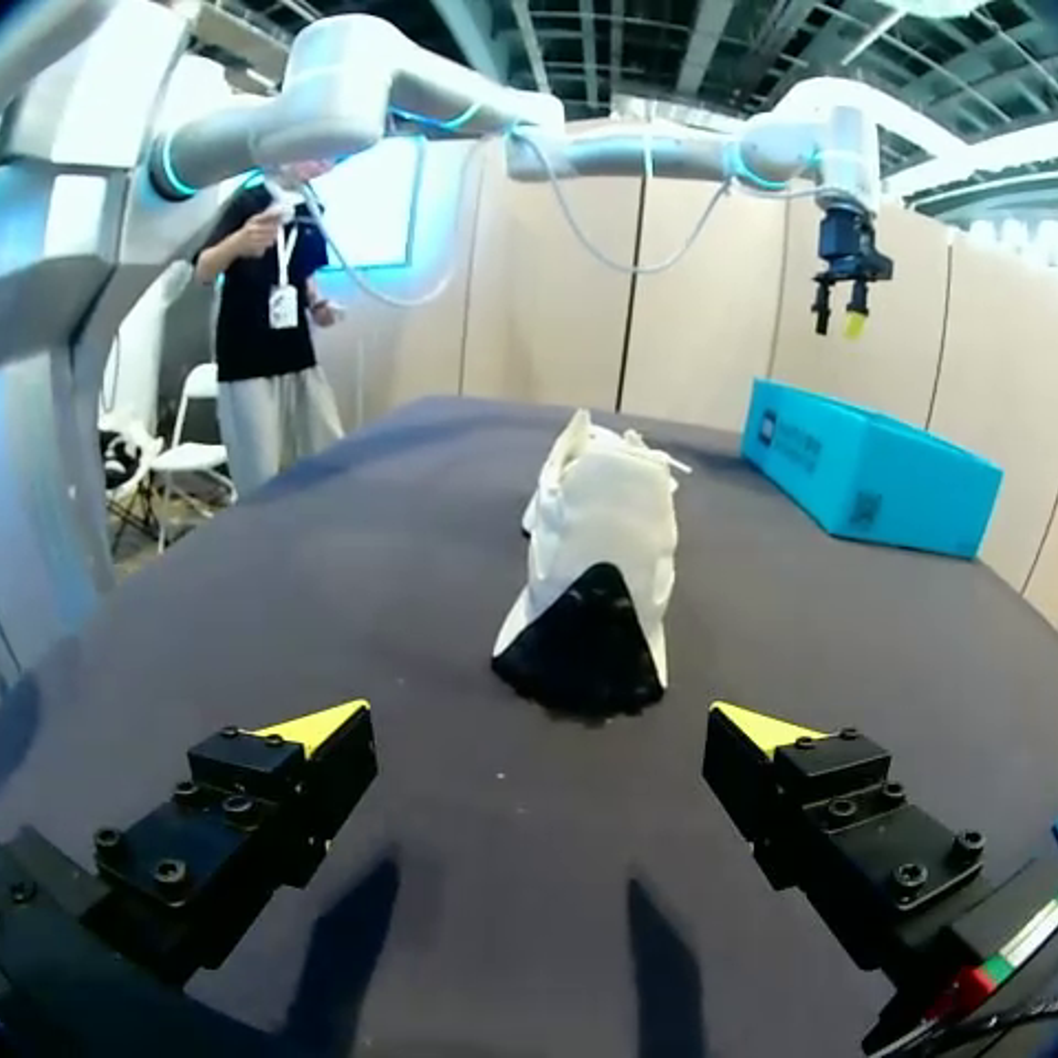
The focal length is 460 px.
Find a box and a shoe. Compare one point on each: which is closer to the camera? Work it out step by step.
Box: pixel (871, 474), depth ≈ 42.5 cm
Shoe: pixel (583, 649), depth ≈ 20.6 cm
Comparison: 20.6 < 42.5
Closer: shoe
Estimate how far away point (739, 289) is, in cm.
156.4
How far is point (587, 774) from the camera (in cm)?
18.2
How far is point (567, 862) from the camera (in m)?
0.143
